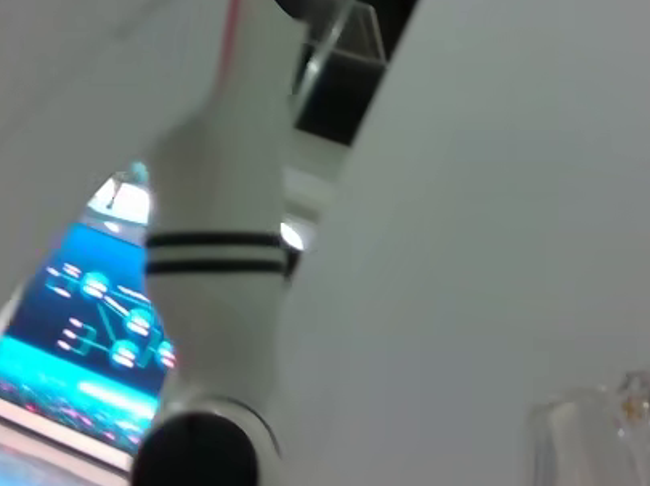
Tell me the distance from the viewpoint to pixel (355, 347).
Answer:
Approximately 83.5 cm.
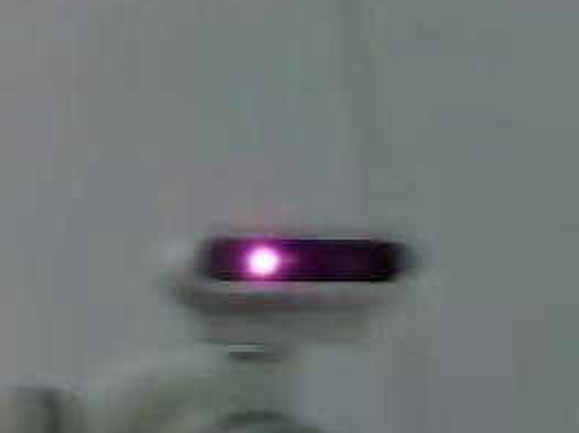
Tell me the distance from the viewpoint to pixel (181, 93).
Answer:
Approximately 85.2 cm.
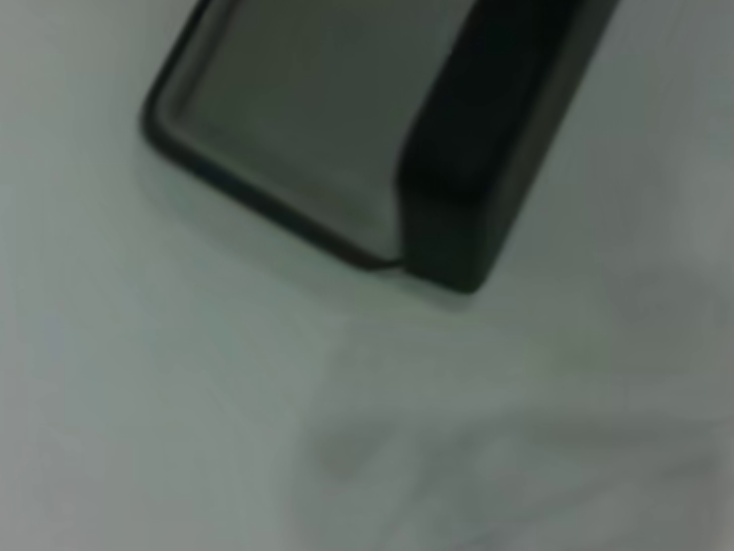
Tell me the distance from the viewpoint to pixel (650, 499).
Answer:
Approximately 23.5 cm.
